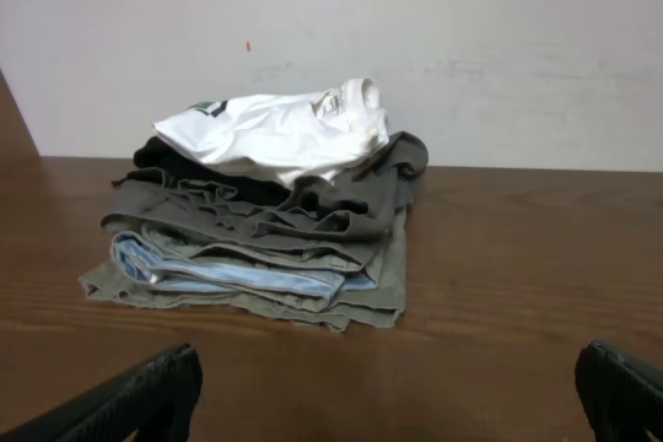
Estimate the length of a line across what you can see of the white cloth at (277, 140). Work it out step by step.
Real span: about 19.4 cm
Edges: (184, 155), (384, 123)
Span in pixels = sqrt((384 - 184)^2 + (155 - 123)^2) = 203 px
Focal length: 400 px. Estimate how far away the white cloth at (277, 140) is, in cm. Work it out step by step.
Depth = focal length * real span / span in pixels = 400 * 19.4 / 203 = 38.2 cm
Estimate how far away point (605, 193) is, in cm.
55.7
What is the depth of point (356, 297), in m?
0.333
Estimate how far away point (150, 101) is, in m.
0.571
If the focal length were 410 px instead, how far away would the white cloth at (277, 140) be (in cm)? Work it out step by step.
Depth = focal length * real span / span in pixels = 410 * 19.4 / 203 = 39.2 cm
